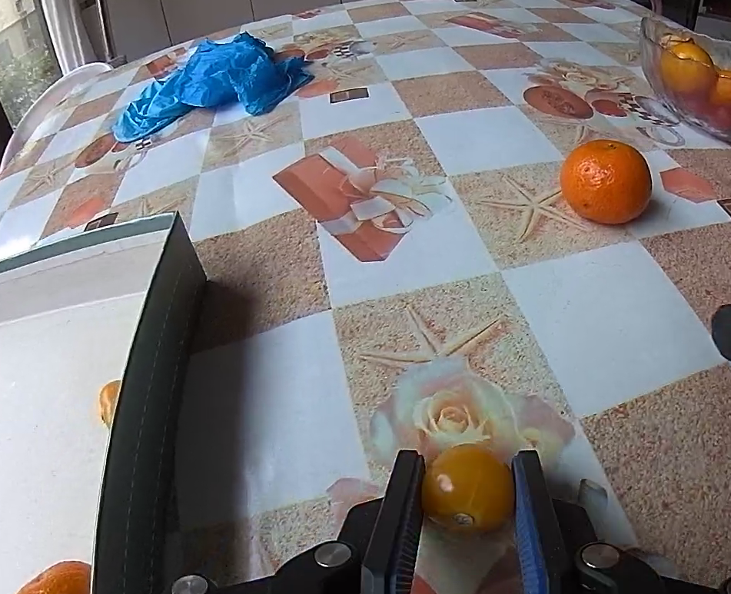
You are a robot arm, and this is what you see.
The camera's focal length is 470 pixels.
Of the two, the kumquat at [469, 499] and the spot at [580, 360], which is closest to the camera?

The kumquat at [469, 499].

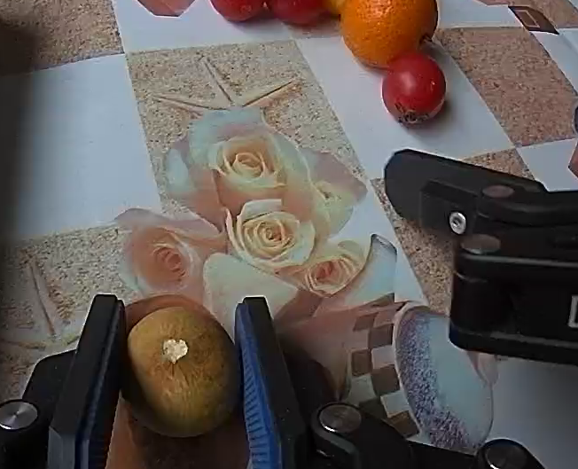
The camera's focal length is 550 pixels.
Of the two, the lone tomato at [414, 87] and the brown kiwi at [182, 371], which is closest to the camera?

The brown kiwi.

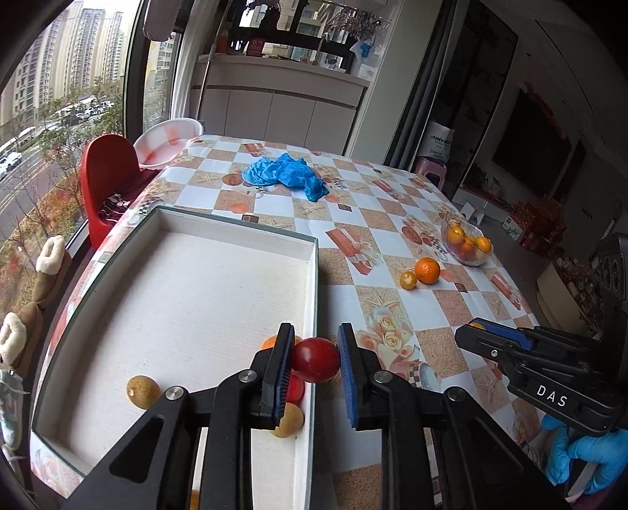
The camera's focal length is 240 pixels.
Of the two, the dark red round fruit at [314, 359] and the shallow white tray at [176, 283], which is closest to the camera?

The dark red round fruit.

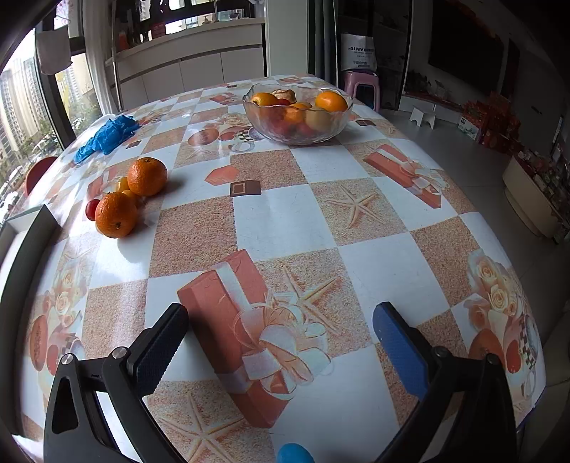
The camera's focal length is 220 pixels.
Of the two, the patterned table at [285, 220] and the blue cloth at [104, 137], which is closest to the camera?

The patterned table.

